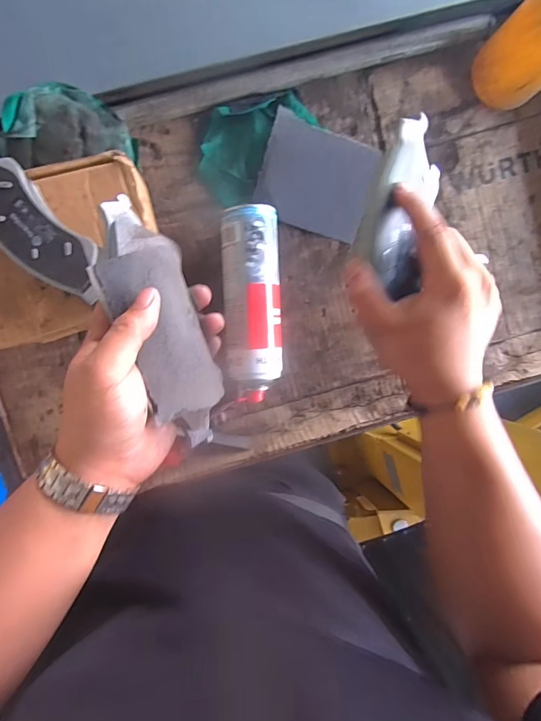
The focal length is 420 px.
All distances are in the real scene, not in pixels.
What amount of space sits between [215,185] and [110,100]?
0.473 ft

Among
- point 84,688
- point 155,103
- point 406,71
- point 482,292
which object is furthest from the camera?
point 406,71

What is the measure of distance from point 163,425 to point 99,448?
0.053 m

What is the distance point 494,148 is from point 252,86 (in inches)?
12.36

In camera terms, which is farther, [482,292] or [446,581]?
[446,581]

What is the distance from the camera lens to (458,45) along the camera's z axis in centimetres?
52.7

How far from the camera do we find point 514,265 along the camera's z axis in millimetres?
566

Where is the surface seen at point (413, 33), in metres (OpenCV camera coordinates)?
(0.162, -0.378, 0.504)

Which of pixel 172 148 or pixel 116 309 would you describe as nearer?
pixel 116 309

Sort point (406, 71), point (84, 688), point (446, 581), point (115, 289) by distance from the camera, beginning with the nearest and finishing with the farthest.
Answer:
point (84, 688), point (115, 289), point (446, 581), point (406, 71)

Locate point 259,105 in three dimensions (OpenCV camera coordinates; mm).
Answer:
(-16, -297, 492)

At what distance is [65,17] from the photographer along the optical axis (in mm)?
1961

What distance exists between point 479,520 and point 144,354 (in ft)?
0.878

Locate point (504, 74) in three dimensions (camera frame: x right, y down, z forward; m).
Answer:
(0.258, -0.320, 0.495)

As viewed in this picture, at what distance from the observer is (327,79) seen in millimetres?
518

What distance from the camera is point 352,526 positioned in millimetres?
1105

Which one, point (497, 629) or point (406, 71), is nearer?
point (497, 629)

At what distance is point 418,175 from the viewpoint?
32.8cm

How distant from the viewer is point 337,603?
0.289 meters

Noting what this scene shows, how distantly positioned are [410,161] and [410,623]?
53.3 cm

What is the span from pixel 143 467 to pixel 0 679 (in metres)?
0.155

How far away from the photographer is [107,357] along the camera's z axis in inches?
9.31

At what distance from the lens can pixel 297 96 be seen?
50.8cm
